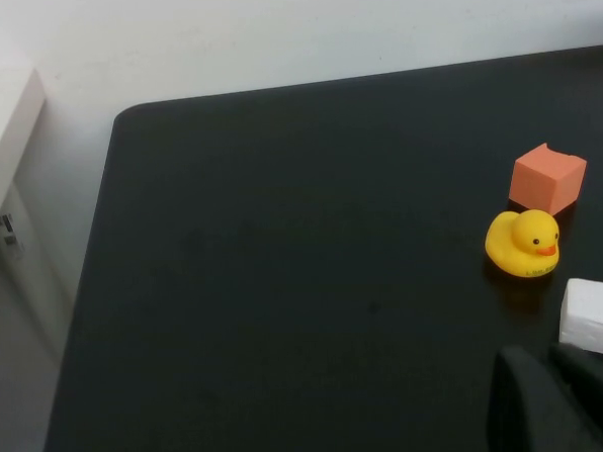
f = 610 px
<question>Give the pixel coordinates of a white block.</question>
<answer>593,314</answer>
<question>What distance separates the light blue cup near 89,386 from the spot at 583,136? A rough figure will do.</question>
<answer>Not found</answer>
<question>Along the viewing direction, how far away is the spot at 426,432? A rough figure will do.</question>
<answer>~14 inches</answer>
